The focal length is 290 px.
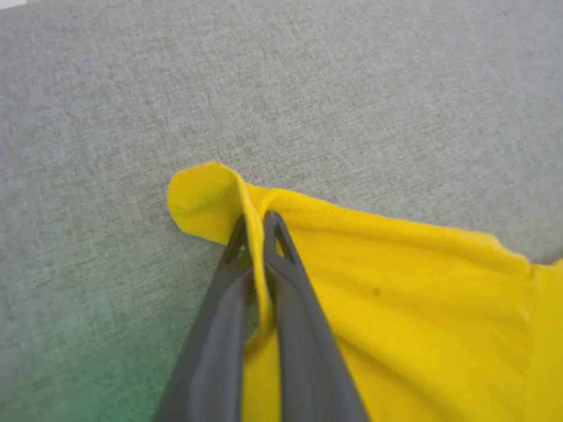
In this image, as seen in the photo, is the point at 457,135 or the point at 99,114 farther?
the point at 457,135

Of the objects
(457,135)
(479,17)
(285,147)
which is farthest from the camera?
(479,17)

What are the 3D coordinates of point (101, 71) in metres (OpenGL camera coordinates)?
(-0.063, 0.050, -0.092)

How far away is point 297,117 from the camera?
0.106m

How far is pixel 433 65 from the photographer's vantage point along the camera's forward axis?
5.11 inches

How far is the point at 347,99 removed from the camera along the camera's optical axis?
11.3 cm

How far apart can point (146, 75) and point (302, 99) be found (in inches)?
2.28

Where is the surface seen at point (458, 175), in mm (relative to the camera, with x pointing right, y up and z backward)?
(69, 14, -118)

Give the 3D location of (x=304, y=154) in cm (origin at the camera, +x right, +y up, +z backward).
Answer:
(0.8, 2.0, -10.3)

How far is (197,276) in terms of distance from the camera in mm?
85

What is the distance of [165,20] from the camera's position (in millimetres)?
104

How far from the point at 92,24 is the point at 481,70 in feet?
0.555

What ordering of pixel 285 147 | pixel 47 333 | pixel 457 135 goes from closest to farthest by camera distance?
1. pixel 47 333
2. pixel 285 147
3. pixel 457 135

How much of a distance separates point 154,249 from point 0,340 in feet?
0.156

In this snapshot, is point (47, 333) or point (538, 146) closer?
point (47, 333)

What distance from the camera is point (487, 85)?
13.5cm

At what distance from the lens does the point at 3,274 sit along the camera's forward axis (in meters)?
0.071

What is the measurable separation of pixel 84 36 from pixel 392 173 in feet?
0.412

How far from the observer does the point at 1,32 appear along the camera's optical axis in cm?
8.7

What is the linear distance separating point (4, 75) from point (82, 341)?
93 millimetres

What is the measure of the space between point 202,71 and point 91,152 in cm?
4.9

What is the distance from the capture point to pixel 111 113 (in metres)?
0.089

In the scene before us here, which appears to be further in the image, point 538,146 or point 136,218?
point 538,146
